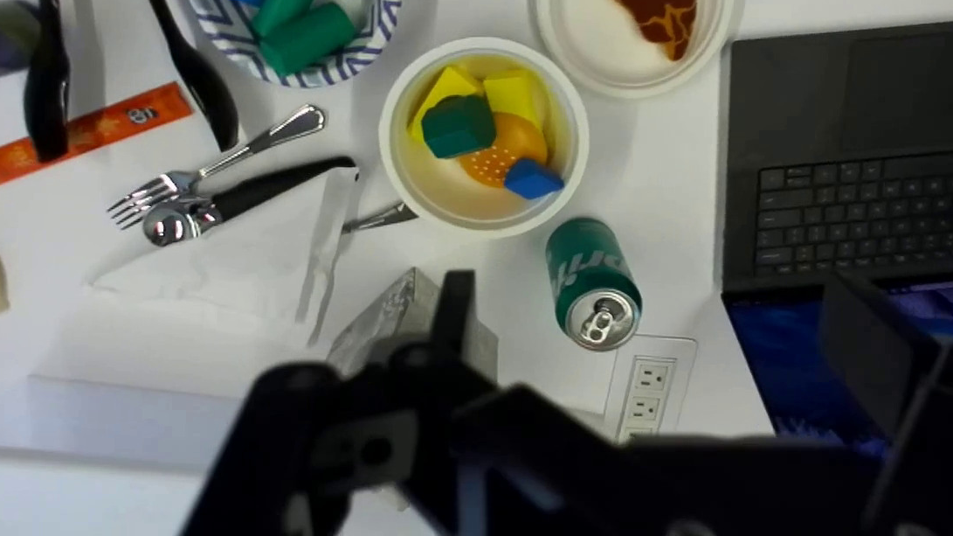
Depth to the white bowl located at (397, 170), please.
49 cm
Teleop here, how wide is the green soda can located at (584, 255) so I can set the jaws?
6 cm
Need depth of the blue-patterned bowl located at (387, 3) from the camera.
45 cm
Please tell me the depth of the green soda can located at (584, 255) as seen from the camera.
51 cm
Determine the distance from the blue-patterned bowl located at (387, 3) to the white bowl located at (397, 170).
12 cm
